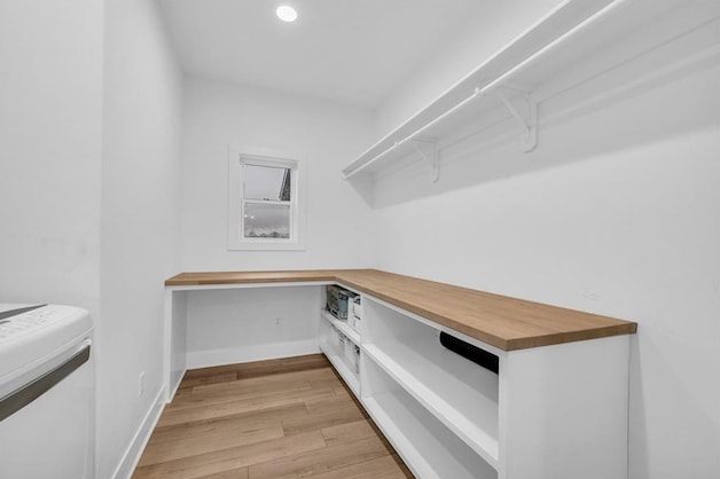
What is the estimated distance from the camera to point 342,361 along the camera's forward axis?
235 centimetres

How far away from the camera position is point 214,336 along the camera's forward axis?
253 cm

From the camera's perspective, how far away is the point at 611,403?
3.14 feet

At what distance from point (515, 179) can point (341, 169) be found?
1.80 metres

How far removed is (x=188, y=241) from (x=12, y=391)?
6.50 ft

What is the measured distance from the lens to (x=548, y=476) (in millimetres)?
850

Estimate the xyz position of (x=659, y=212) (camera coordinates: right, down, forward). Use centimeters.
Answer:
(95, -9, 94)

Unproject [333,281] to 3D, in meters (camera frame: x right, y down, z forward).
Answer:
(-0.22, 0.33, 2.35)

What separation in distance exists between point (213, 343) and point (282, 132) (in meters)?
1.98

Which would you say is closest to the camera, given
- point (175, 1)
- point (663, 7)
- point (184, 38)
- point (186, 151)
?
point (663, 7)

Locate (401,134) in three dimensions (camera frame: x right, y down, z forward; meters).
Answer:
(0.30, -0.75, 2.10)

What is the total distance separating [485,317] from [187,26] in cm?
242

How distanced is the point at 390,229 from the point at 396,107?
109 centimetres

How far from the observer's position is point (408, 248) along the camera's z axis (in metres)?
2.37

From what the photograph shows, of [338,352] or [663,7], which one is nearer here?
[663,7]

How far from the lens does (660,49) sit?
0.94m

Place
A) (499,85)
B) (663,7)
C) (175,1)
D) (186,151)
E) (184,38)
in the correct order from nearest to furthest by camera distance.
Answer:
(663,7) < (499,85) < (175,1) < (184,38) < (186,151)

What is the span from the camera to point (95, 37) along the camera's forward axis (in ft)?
3.44

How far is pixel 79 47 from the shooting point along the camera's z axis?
1033mm

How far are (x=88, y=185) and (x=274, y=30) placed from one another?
151 centimetres

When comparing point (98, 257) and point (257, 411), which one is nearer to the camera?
point (98, 257)

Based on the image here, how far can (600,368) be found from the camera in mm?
936

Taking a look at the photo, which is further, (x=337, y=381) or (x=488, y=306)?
(x=337, y=381)
